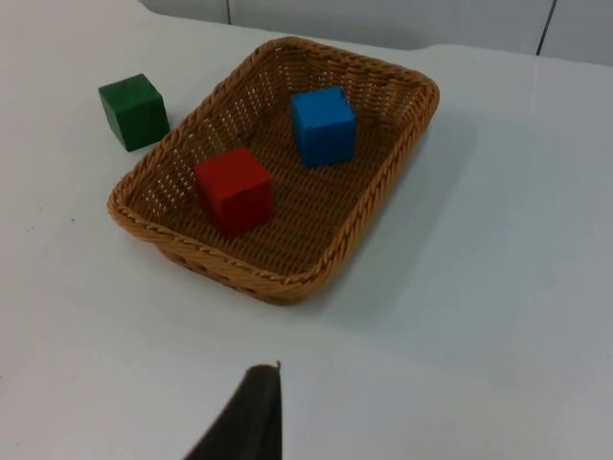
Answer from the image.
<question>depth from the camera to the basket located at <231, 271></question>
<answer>I'd estimate 422 mm.</answer>
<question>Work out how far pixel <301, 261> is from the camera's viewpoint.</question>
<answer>It's about 489 mm away.</answer>
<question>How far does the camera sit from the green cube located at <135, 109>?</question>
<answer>I'd estimate 567 mm.</answer>
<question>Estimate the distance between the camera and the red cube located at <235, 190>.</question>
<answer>About 471 mm.</answer>
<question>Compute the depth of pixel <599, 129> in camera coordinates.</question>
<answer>619 mm from the camera.</answer>
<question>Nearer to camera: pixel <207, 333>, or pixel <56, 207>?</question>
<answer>Pixel <207, 333>, it seems.</answer>
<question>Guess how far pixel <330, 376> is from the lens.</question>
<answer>I'd say 432 mm.</answer>
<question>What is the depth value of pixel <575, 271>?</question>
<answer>It's 495 mm away.</answer>
